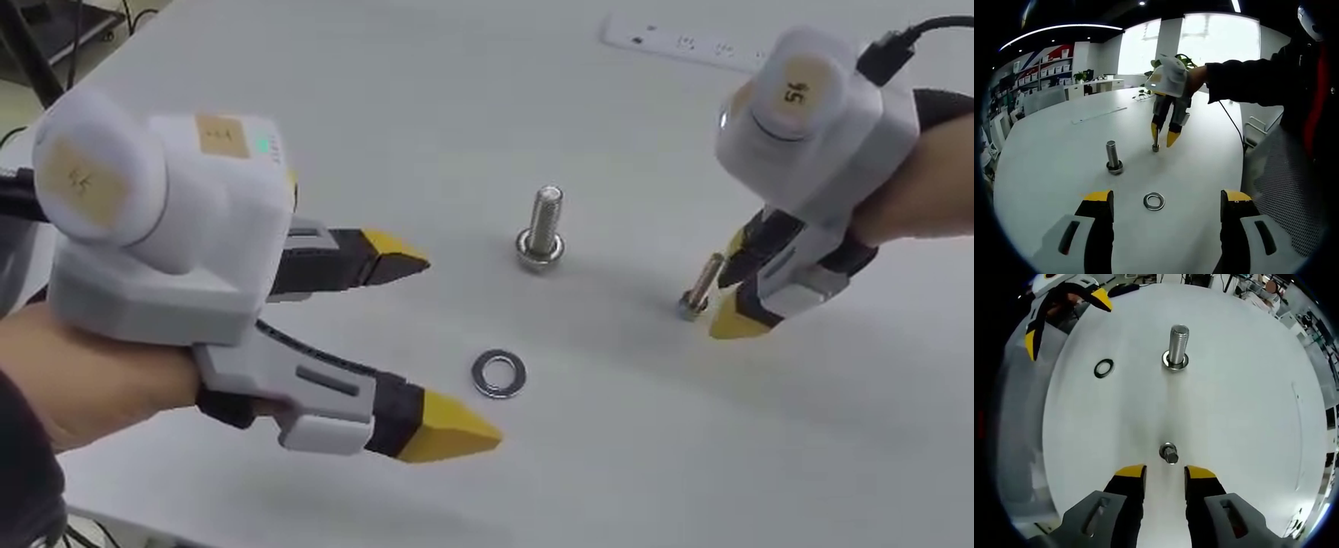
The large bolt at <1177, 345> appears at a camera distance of 11 cm.
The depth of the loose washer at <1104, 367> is 16 cm.
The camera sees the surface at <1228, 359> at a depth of 16 cm.
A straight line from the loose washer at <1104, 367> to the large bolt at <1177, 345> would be 12 cm long.
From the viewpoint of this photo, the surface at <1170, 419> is 15 cm away.
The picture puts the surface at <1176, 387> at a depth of 15 cm.
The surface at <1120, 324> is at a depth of 19 cm.
